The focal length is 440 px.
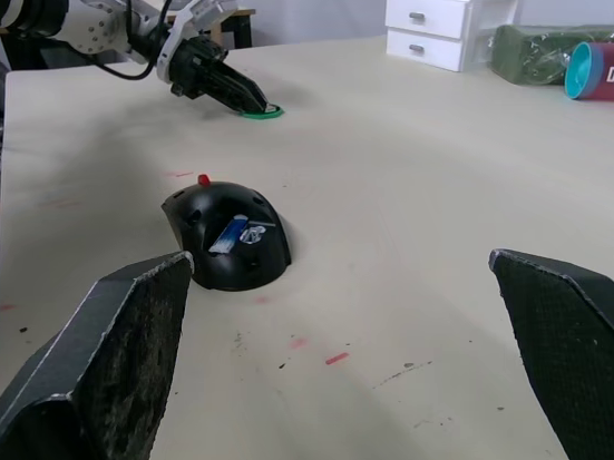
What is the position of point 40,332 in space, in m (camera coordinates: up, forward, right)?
(-0.050, 0.212, -0.130)

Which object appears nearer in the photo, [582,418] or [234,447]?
[582,418]

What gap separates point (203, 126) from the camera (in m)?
0.472

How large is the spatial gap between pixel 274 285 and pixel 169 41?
327 millimetres

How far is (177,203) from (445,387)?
177 millimetres

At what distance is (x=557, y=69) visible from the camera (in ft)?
2.068

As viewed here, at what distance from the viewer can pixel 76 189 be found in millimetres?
342

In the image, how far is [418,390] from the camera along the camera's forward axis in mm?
185

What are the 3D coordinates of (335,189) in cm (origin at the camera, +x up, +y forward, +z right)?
(3.1, 34.7, 2.2)

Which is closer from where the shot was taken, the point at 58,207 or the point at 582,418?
the point at 582,418

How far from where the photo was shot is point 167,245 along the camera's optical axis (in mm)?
280

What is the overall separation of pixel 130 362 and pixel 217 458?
0.356ft

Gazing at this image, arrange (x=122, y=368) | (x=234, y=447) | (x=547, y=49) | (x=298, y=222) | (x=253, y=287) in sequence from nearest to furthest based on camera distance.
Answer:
(x=122, y=368) < (x=234, y=447) < (x=253, y=287) < (x=298, y=222) < (x=547, y=49)

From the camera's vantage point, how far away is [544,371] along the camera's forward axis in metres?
0.083

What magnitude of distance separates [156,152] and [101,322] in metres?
0.370

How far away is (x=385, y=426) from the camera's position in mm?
170

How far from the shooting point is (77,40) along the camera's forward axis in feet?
1.396

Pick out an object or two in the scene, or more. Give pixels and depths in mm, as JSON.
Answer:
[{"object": "battery", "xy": [228, 233], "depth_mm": 242}]
